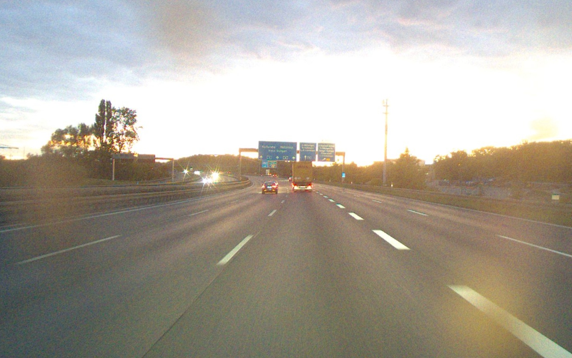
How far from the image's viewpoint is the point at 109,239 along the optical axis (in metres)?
17.5

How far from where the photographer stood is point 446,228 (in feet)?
69.4

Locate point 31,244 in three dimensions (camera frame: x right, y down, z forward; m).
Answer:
(-6.02, 1.48, 16.22)

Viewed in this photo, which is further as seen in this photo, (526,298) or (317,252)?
(317,252)

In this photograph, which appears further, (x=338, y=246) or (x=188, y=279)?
(x=338, y=246)

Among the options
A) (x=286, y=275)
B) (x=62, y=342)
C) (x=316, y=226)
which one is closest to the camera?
(x=62, y=342)

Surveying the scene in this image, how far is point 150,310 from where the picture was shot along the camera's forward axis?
7.95 metres

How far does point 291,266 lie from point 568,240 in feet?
28.8

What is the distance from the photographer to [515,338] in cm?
654

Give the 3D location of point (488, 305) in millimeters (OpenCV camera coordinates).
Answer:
(2495, 1485, 8144)

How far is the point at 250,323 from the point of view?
717cm

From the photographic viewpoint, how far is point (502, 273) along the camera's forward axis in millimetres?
10897

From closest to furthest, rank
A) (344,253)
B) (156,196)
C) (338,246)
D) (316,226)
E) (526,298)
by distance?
(526,298) < (344,253) < (338,246) < (316,226) < (156,196)

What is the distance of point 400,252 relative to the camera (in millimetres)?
14217

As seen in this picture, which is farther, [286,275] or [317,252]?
[317,252]

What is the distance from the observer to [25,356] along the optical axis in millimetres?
5885

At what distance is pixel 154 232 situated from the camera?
65.5 ft

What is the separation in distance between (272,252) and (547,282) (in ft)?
19.7

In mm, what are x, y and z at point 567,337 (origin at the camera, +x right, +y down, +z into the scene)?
(2770, 1487, 6458)

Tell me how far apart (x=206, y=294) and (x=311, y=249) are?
19.6 ft

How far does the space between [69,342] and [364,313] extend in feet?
10.5

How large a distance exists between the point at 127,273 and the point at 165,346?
17.3ft

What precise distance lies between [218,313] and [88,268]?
502 cm
